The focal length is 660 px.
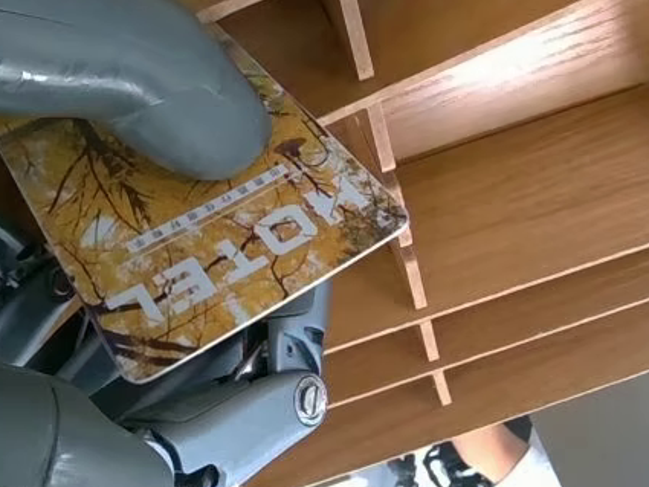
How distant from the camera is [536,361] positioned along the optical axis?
26.9 centimetres

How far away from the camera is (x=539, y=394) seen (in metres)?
0.27

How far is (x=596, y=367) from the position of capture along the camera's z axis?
0.871 ft

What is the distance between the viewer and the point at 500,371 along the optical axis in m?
0.27

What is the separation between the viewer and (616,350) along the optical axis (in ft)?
0.87

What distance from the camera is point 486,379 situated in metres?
0.27
